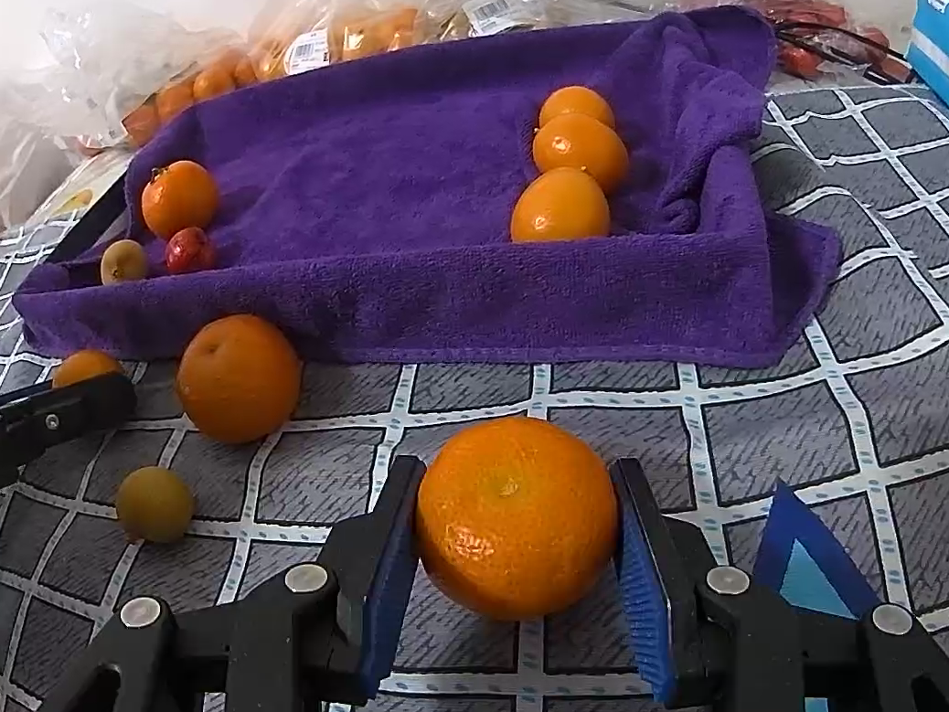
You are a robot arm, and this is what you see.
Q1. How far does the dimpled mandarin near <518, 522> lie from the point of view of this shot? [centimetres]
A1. 9.4 centimetres.

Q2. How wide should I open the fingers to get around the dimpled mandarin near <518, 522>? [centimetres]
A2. 3.8 centimetres.

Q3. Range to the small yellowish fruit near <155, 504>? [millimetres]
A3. 134 millimetres.

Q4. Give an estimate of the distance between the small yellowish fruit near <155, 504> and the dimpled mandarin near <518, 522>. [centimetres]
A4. 11.4 centimetres.

